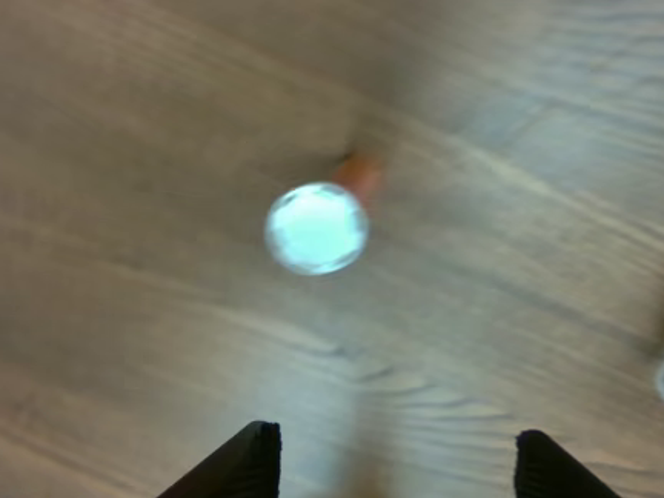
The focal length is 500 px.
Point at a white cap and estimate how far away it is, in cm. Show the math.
Location: (317, 217)
Edges: (266, 229), (368, 229)
Span in the image = 368 - 266 = 102 px
Actual span ≈ 3.7 cm
Depth = focal length * actual span / span in the image = 500 * 3.7 / 102 = 18.1 cm
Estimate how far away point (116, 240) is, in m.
0.336
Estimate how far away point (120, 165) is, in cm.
31.9
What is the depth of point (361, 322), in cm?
34.7
